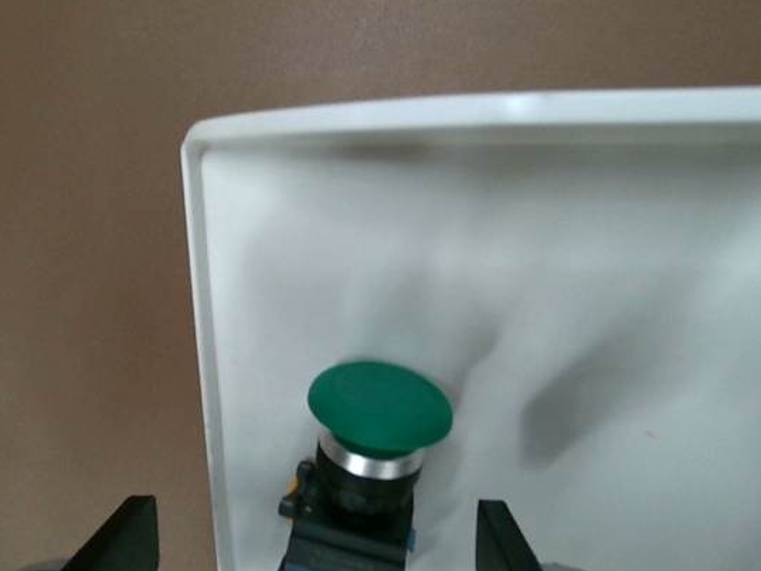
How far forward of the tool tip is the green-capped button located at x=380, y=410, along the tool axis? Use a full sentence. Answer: Looking down the gripper's axis, the fingertips are behind the green-capped button located at x=380, y=410 by 1.9 centimetres.
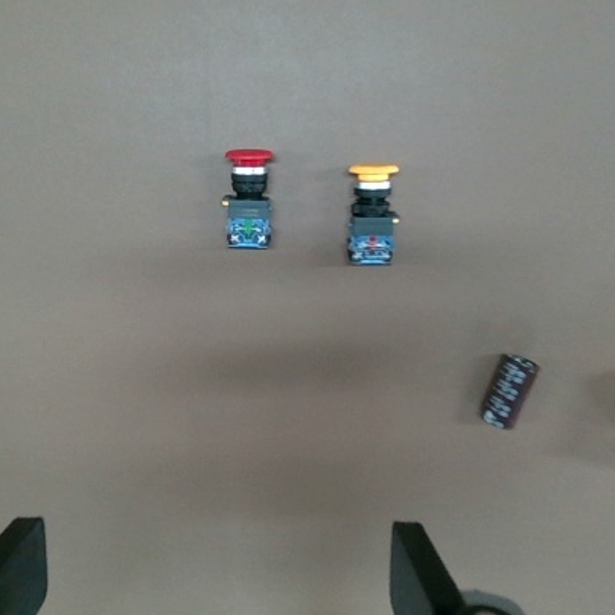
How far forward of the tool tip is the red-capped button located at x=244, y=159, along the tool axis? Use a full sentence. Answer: Looking down the gripper's axis, the fingertips are behind the red-capped button located at x=244, y=159 by 31.6 centimetres.
